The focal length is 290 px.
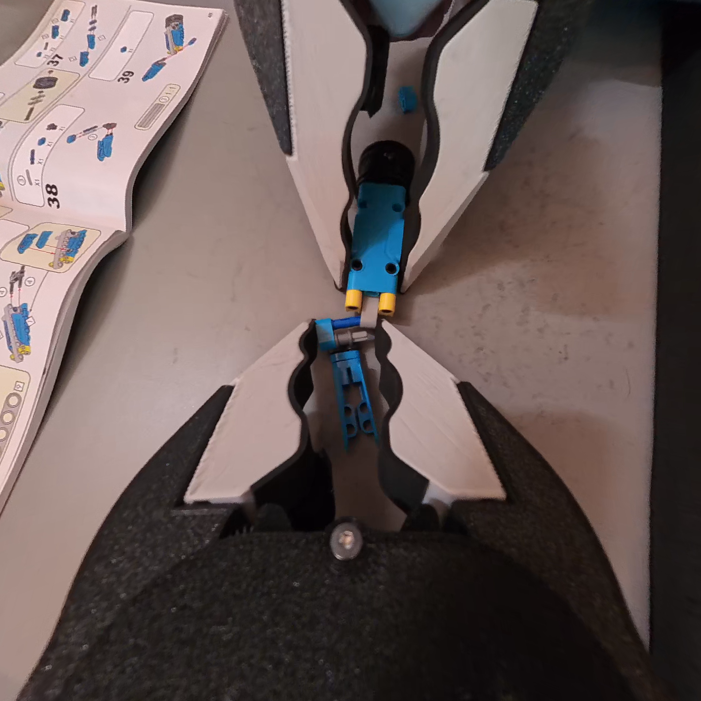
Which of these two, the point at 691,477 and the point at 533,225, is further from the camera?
the point at 533,225

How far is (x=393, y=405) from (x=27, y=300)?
0.18m

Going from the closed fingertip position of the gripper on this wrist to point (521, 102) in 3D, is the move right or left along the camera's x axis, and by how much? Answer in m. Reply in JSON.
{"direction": "right", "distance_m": 0.054}

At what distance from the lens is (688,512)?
0.12 m

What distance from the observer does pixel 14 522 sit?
0.14m

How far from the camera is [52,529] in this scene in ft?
0.44

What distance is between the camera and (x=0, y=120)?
0.570ft

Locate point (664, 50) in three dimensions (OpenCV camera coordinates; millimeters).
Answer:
(212, -203, 199)

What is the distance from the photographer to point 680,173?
0.545 ft

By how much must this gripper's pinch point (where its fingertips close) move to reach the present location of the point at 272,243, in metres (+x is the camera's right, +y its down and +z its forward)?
(-0.045, -0.047, 0.016)

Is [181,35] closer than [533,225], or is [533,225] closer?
[533,225]

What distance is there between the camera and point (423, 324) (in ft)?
0.51

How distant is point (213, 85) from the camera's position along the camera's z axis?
0.20 m

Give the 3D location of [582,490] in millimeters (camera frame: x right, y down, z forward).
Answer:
(107, 65, 136)

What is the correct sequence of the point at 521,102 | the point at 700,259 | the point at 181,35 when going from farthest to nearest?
the point at 181,35 → the point at 700,259 → the point at 521,102

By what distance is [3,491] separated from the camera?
13.6cm

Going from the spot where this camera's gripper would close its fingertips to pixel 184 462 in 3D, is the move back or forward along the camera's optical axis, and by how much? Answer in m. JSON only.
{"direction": "back", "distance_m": 0.084}

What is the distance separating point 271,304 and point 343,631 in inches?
5.56

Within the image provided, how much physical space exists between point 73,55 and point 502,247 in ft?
1.02

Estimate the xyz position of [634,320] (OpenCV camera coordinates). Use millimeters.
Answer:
(150, -16, 155)

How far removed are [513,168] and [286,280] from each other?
0.503 feet

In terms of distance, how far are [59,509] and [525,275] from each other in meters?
0.26

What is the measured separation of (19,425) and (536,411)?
0.821 ft

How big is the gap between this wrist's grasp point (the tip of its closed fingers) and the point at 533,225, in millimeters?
122

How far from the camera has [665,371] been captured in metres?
0.14

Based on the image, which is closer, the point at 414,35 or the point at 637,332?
the point at 414,35

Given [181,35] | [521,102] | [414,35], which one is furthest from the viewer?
[181,35]
